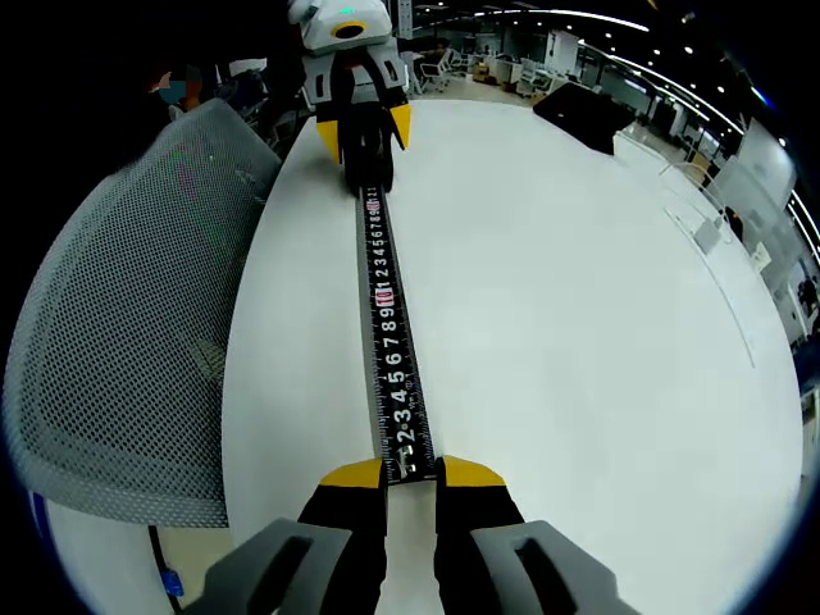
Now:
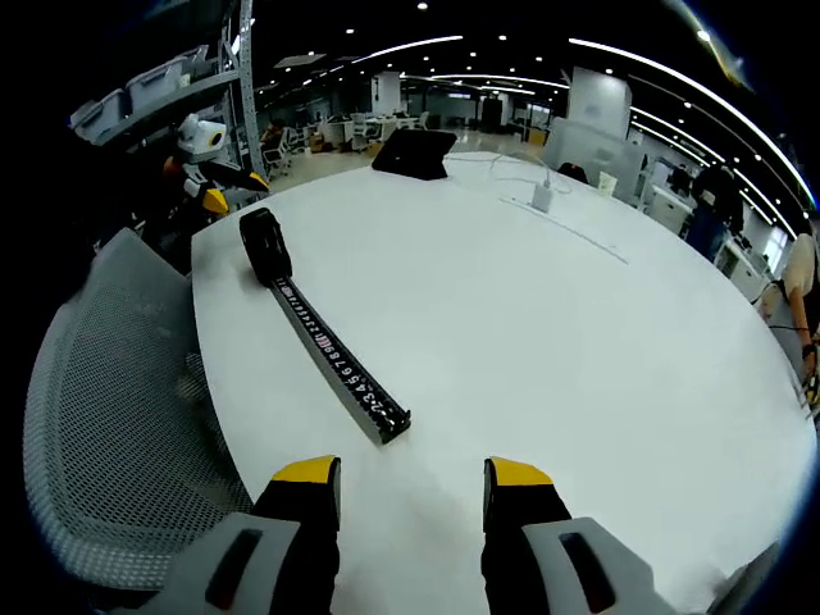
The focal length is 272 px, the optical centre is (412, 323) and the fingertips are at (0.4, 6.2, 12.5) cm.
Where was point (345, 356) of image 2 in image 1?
[401, 329]
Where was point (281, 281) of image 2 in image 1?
[372, 191]
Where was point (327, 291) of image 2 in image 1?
[417, 217]
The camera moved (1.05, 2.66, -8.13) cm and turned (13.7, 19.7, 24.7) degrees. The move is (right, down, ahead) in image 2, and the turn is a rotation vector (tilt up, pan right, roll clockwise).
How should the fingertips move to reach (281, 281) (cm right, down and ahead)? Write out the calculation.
Same point in image 1: (372, 191)
Lens distortion: too large to triangulate
Depth by eye ≈ 29.2 cm
Right of the camera ≈ -15.6 cm
Down from the camera ≈ -5.0 cm
From the fingertips = (right, down, depth) − fingertips = (-15.6, -5.0, 29.2) − (0.4, 6.2, 12.5) = (-16.0, -11.2, 16.7) cm
Between the fingers? no
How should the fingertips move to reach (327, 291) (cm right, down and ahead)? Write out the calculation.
Same point in image 1: (417, 217)
Lens distortion: too large to triangulate
Depth by eye ≈ 29.0 cm
Right of the camera ≈ -9.5 cm
Down from the camera ≈ -3.6 cm
From the fingertips = (right, down, depth) − fingertips = (-9.5, -3.6, 29.0) − (0.4, 6.2, 12.5) = (-9.9, -9.8, 16.5) cm
Between the fingers? no
